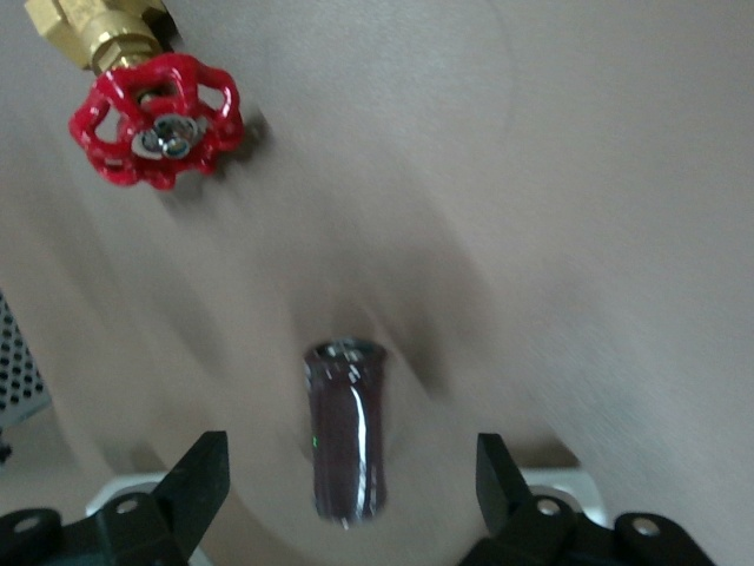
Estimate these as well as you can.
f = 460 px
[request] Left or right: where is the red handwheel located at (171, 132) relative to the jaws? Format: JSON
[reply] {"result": "left"}
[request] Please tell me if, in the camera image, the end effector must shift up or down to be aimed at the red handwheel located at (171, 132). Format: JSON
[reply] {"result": "up"}
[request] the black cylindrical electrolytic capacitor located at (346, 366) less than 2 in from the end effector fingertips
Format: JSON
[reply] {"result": true}
